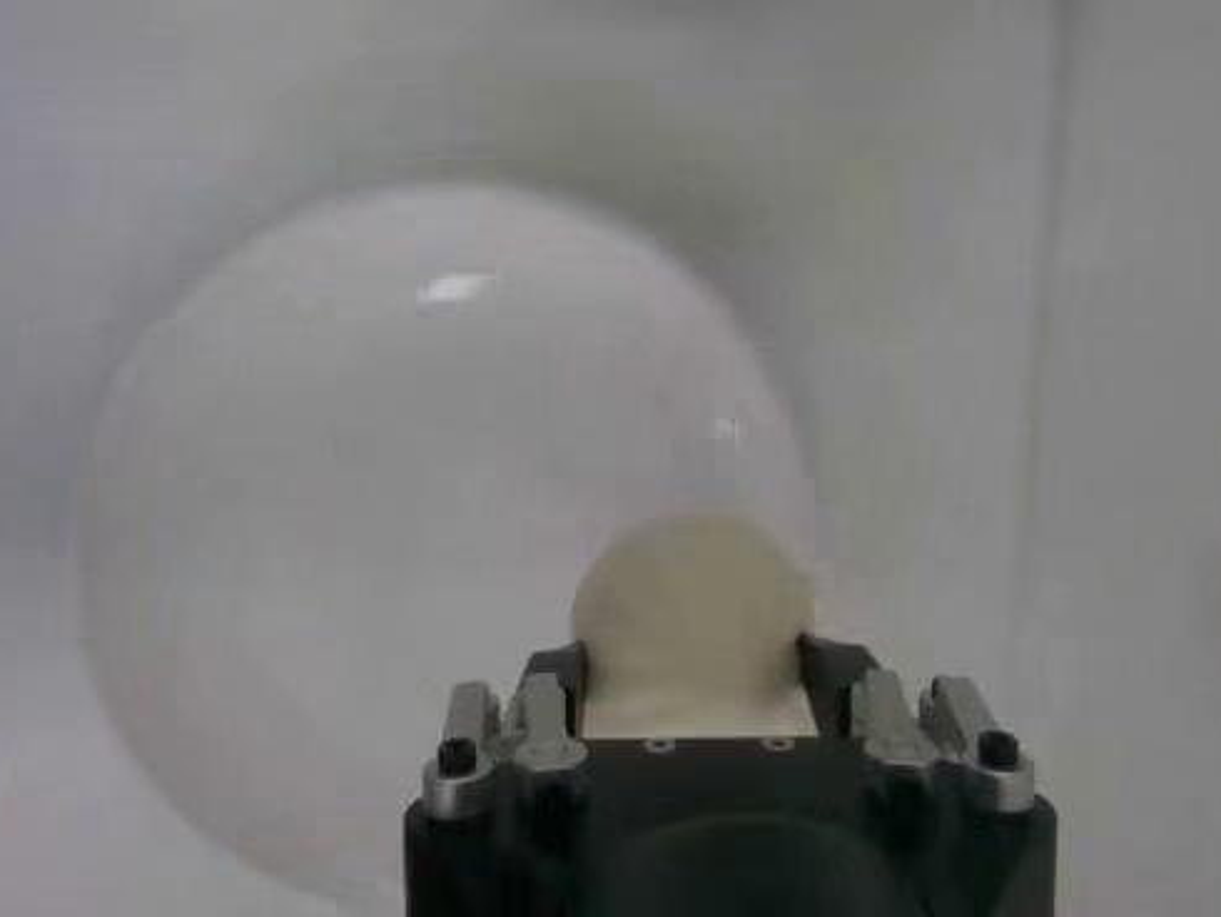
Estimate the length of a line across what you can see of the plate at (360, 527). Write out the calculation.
Actual size ≈ 30.2 cm
Edge pixels: (122, 734), (690, 275)
Size in pixels = √((690 - 122)² + (734 - 275)²) = 730 px
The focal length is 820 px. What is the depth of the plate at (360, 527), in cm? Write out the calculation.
Depth = focal length × actual size / size in pixels = 820 × 30.2 / 730 = 33.9 cm
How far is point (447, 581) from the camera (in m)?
0.372
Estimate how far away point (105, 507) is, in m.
0.310
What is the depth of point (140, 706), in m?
0.318
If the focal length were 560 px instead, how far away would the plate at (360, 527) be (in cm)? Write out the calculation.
Depth = focal length × actual size / size in pixels = 560 × 30.2 / 730 = 23.2 cm
